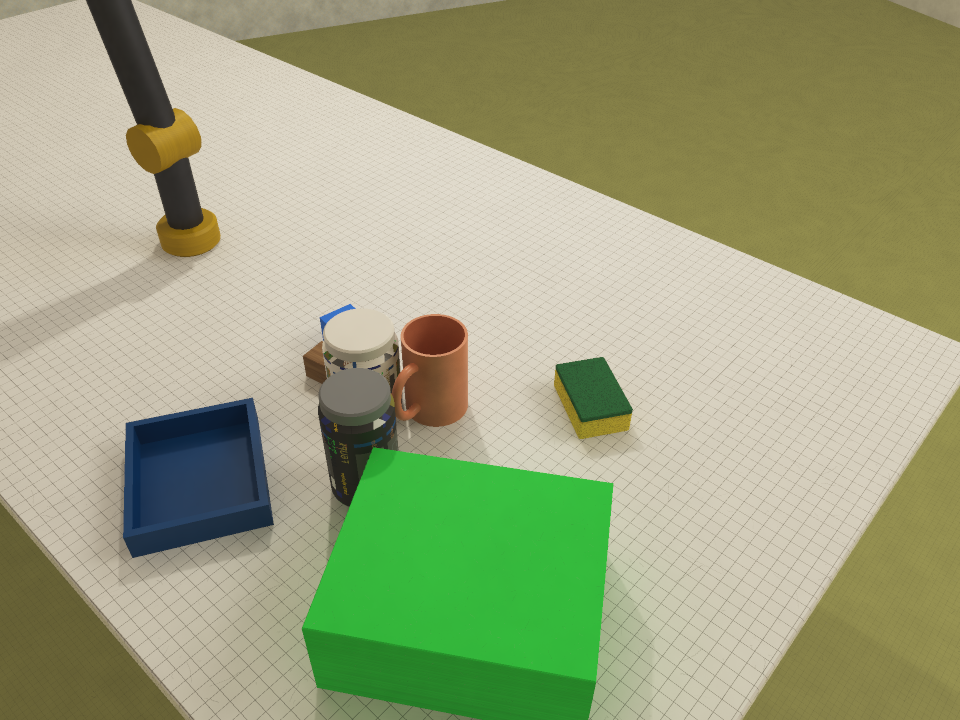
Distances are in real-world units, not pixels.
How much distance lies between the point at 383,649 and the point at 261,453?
28.4cm

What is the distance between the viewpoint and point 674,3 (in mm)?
3781

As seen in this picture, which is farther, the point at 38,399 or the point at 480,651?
the point at 38,399

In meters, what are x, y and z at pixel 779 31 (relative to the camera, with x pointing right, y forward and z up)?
(1.300, 3.513, 1.426)

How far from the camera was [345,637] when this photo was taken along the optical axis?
579mm

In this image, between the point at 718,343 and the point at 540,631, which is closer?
the point at 540,631

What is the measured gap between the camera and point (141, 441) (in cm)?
82.9

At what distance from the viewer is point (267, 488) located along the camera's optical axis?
776 mm

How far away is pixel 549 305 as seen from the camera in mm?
1017

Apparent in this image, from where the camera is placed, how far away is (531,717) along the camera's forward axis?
1.984 feet

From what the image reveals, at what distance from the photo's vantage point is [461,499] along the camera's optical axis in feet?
2.202

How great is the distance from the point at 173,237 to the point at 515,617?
73.4 cm

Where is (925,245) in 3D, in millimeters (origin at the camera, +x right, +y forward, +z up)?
(1241, 2254, 319)

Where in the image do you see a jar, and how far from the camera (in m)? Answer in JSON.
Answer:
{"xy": [354, 425], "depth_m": 0.697}

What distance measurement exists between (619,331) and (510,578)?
441 millimetres

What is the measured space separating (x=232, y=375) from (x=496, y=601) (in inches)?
18.11

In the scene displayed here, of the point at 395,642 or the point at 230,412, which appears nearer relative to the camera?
the point at 395,642

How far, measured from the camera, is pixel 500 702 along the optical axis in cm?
59.9

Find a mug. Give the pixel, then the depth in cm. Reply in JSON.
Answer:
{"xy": [433, 374], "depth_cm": 80.8}
